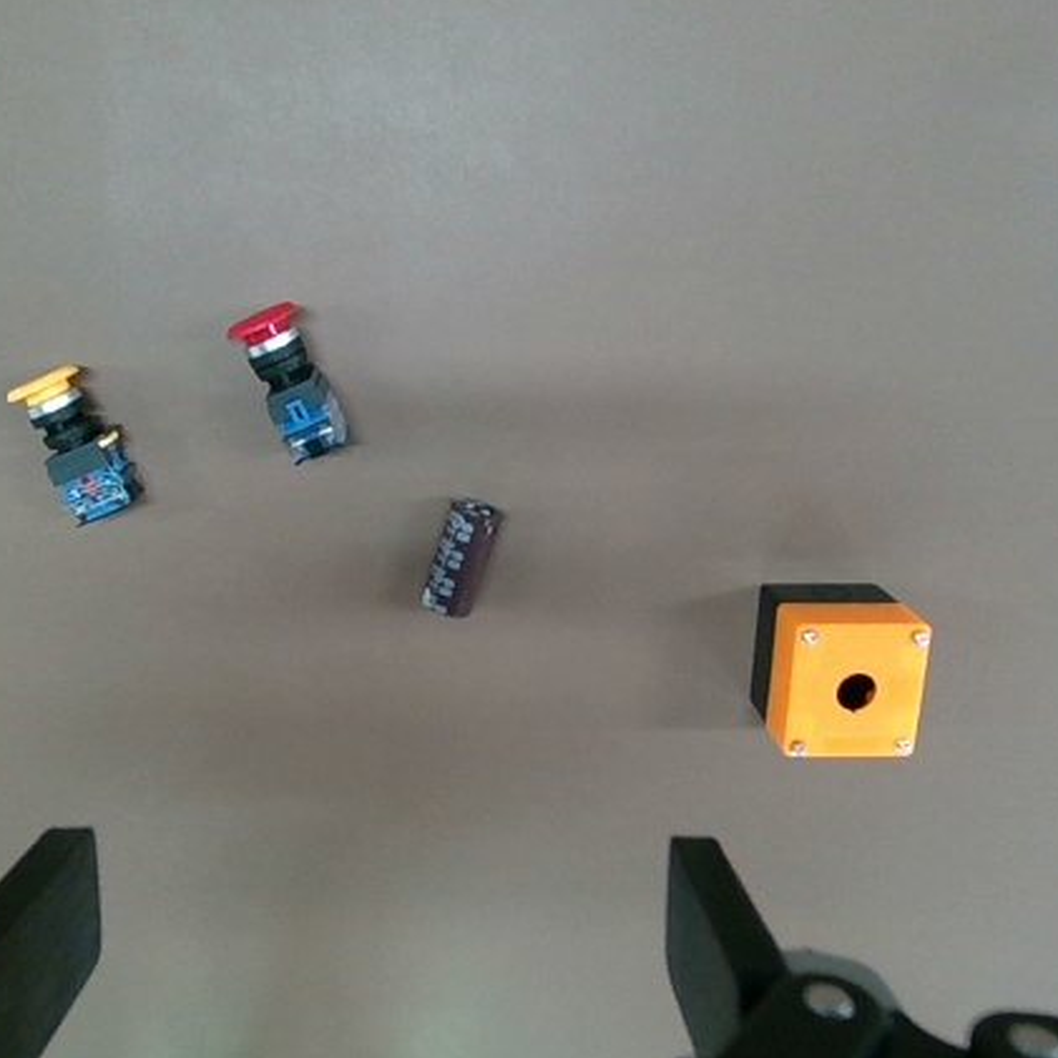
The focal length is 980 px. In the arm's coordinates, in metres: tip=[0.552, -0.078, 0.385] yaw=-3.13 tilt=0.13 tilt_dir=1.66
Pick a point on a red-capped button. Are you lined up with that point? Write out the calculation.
Red-capped button: at (275, 320)
Going straight down, the gripper lands at: (422, 447)
Error right in the image ≈ -0.071 m
Error up in the image ≈ 0.072 m
Image right, in the arm's axes = (cos(yaw), sin(yaw)) = (cos(-3.13), sin(-3.13)) = (-1.000, -0.012)
Image up, in the arm's axes = (-sin(yaw), cos(yaw)) = (0.012, -1.000)
Move = error right * image right + error up * image up = -0.071 * (-1.000, -0.012) + 0.072 * (0.012, -1.000) = (0.072, -0.071) m
New position = tip + move = (0.552, -0.078) + (0.072, -0.071) = (0.624, -0.149) m
Length of the move = sqrt(0.072^2 + (-0.071)^2) = 0.101 m
Lined up (within 0.02 m)? 0.101 >= 0.02, so no
